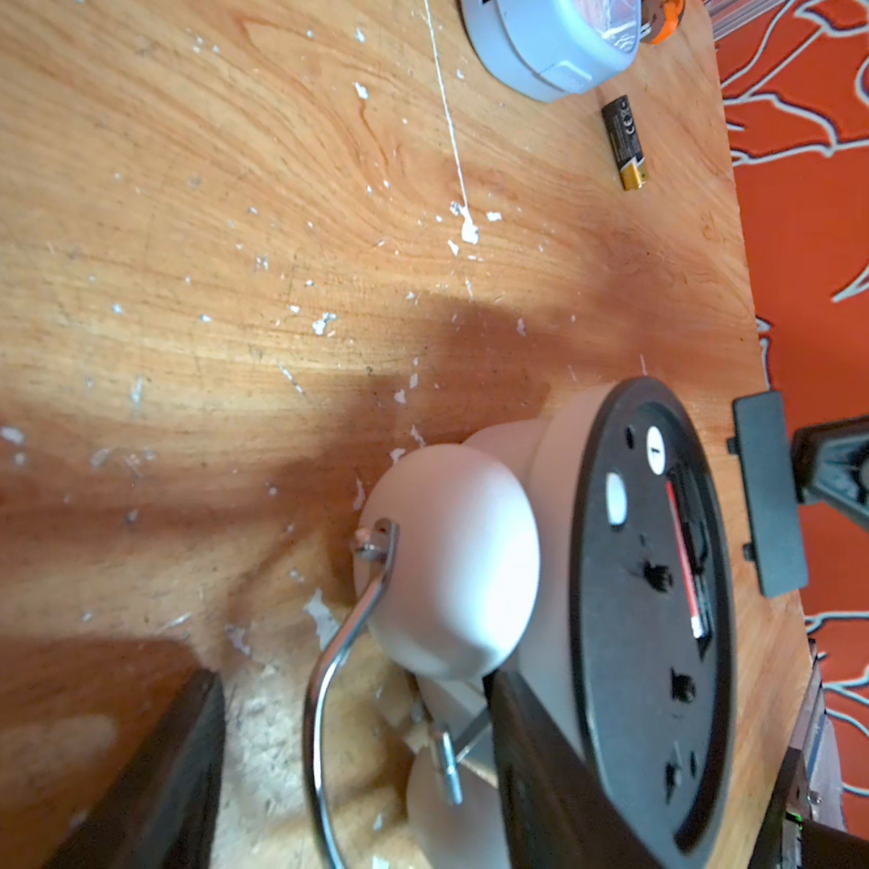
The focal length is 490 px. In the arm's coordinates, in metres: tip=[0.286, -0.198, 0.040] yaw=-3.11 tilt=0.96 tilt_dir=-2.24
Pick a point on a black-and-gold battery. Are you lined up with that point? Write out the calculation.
Black-and-gold battery: at (620, 124)
Going straight down, the gripper lands at: (300, 670)
Gap right in the picture ≈ 0.208 m
Gap up in the picture ≈ 0.249 m
Picture right, in the arm's axes = (cos(yaw), sin(yaw)) = (cos(-3.11), sin(-3.11)) = (-1.000, -0.032)
Picture up, in the arm's axes = (-sin(yaw), cos(yaw)) = (0.032, -1.000)
Move = gap right × picture right + gap up × picture up = 0.208 × (-1.000, -0.032) + 0.249 × (0.032, -1.000) = (-0.200, -0.256) m
New position = tip + move = (0.286, -0.198) + (-0.200, -0.256) = (0.086, -0.454) m
Length of the move = √((-0.200)² + (-0.256)²) = 0.325 m
Lined up (within 0.02 m)? 0.325 ≥ 0.02, so no
